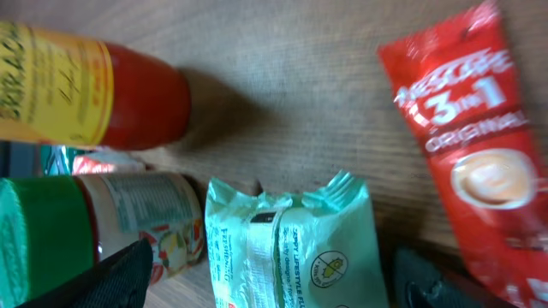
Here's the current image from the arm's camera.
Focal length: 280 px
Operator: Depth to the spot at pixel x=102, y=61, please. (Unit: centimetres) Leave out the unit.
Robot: 13.3
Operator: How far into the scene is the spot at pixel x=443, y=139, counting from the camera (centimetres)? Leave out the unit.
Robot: 8.2
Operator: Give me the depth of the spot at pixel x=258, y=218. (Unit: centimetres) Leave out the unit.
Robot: 10.0
